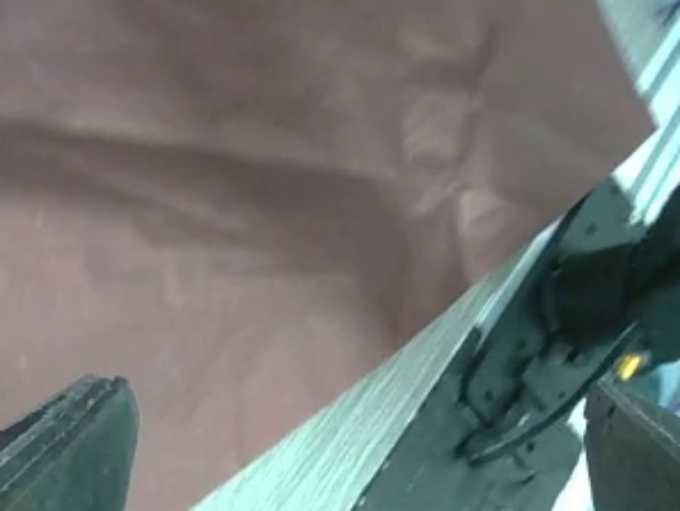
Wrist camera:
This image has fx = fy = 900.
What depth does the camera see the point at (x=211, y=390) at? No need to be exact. about 393 mm
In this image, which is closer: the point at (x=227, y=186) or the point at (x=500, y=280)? the point at (x=227, y=186)
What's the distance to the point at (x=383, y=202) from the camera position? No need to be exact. about 470 mm
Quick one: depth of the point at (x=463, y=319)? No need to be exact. about 489 mm
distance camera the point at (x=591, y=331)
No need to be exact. about 490 mm
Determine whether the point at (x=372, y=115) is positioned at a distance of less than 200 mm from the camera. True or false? false
